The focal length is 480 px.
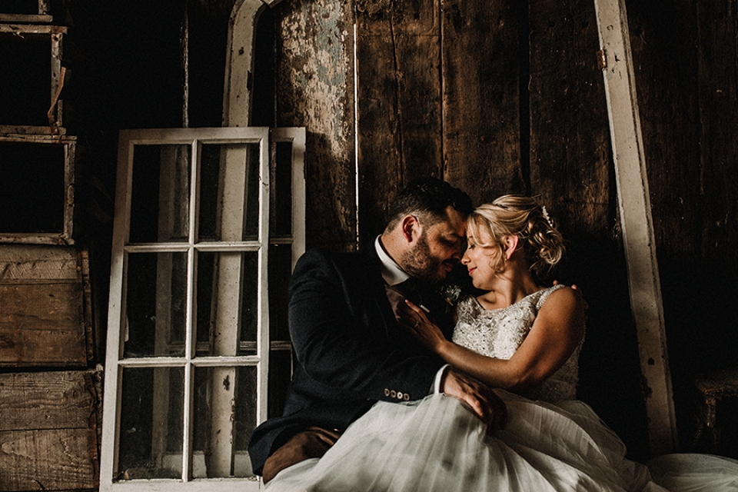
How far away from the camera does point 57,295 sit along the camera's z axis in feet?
7.38

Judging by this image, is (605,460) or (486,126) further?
(486,126)

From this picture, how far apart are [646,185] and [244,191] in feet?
6.52

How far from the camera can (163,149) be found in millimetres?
2400

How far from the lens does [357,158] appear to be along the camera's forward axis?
252cm

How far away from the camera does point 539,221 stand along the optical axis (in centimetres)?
212

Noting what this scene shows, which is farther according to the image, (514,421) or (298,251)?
(298,251)

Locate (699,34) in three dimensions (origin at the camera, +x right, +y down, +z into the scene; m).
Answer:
(1.70, -1.08, 2.47)

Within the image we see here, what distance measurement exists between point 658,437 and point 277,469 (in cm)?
178

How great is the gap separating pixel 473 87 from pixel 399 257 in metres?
1.01

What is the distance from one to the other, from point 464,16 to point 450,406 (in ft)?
6.40

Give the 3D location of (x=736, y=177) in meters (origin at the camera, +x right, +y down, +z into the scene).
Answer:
(1.87, -0.35, 2.45)

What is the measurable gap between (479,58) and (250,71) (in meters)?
1.18

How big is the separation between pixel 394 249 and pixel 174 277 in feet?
3.57

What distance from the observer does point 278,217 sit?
2.44m

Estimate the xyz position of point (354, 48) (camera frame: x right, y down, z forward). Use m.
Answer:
(-0.08, -1.03, 2.52)

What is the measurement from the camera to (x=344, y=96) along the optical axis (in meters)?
2.52

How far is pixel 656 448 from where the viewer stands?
2281mm

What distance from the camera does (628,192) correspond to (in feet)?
7.79

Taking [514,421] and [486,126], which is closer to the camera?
[514,421]

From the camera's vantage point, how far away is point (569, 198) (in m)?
2.45
